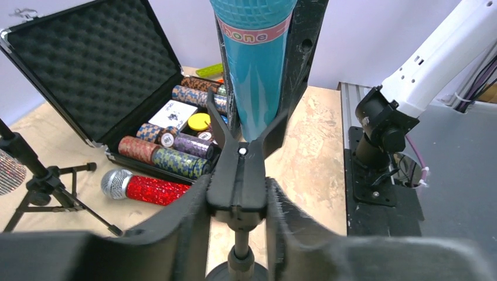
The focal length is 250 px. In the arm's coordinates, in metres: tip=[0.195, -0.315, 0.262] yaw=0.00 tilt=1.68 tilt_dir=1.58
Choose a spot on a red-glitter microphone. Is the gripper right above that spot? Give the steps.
Red-glitter microphone: at (146, 188)
Where the gripper would land: (238, 183)
Error right in the image ≈ -0.152 m
Error up in the image ≈ 0.151 m
Image right, in the arm's axes = (cos(yaw), sin(yaw)) = (cos(0.00), sin(0.00)) = (1.000, 0.000)
Image up, in the arm's axes = (-sin(yaw), cos(yaw)) = (0.000, 1.000)
Move = error right × image right + error up × image up = -0.152 × (1.000, 0.000) + 0.151 × (0.000, 1.000) = (-0.152, 0.151) m
New position = tip + move = (0.195, -0.315) + (-0.152, 0.151) = (0.043, -0.164) m
Length of the move = √((-0.152)² + 0.151²) = 0.214 m
Lined up (within 0.02 m)? 0.214 ≥ 0.02, so no
